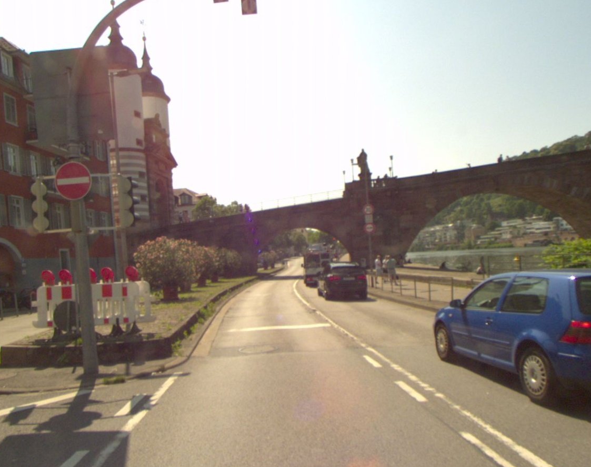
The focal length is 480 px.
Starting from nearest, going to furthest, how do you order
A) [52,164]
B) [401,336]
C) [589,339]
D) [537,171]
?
1. [589,339]
2. [401,336]
3. [52,164]
4. [537,171]

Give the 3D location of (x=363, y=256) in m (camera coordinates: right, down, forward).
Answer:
(7.02, 2.53, 50.72)

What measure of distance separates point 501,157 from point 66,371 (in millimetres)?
51186

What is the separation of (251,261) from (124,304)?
153ft

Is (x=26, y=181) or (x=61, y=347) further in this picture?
(x=26, y=181)

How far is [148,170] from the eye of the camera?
53665 millimetres

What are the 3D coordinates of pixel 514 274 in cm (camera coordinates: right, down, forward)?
(817, 159, 1843)

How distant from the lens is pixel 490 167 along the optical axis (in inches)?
2011

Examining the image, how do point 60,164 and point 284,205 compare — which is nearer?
point 60,164

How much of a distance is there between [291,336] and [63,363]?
5.71 m

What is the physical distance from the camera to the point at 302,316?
1679 cm

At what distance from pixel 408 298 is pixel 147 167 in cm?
4042

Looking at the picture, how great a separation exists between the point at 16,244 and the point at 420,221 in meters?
37.7

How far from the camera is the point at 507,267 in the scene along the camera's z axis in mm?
19047

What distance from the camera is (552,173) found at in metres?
50.8

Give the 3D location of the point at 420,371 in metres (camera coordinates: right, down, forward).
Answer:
(2.02, 2.27, 7.78)

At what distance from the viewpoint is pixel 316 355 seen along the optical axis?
953 centimetres

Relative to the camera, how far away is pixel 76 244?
39928mm

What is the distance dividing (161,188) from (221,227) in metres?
11.3

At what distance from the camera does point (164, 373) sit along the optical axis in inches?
304

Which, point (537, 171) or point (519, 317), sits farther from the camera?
point (537, 171)

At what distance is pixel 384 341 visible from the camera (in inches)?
429

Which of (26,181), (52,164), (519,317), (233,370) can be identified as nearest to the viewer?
(519,317)
